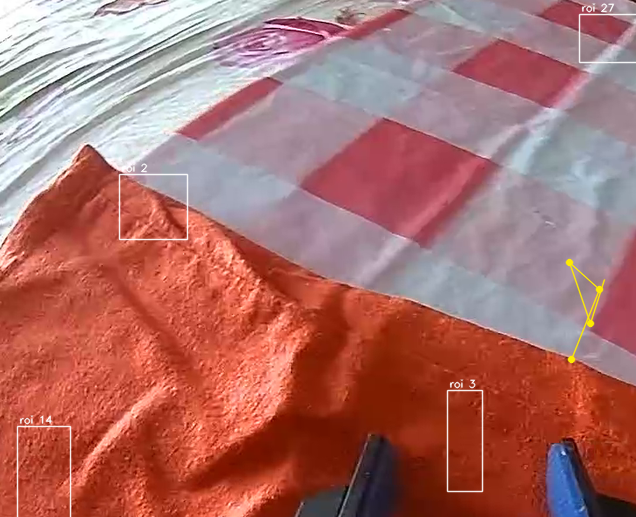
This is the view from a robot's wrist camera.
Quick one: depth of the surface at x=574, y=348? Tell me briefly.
The camera is 14.3 centimeters from the surface at x=574, y=348.
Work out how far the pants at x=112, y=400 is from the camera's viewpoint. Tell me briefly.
14.1 centimeters or so.
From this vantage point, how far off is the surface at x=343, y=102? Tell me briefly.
That's 23.7 centimeters.
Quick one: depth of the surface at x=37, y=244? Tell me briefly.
Close to 18.8 centimeters.
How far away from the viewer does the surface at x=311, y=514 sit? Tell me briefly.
It's 8.7 centimeters away.
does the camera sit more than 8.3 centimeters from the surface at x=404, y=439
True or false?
true
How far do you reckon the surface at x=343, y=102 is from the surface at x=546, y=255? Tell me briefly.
11.8 centimeters
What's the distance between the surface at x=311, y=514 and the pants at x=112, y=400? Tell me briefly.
My estimate is 7.9 centimeters.
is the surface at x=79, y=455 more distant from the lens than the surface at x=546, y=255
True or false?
false
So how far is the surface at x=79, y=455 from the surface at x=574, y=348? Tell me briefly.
My estimate is 14.5 centimeters.
